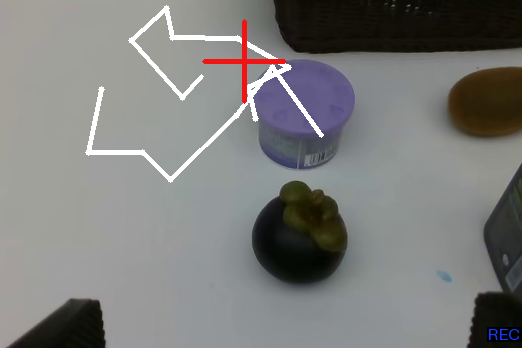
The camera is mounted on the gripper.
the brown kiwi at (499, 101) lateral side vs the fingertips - Right
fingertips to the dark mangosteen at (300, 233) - 23 centimetres
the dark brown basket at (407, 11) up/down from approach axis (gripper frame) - 3 centimetres up
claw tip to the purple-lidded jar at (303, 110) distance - 30 centimetres
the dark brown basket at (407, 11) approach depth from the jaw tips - 39 centimetres
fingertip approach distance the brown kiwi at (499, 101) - 32 centimetres
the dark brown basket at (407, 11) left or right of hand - Right
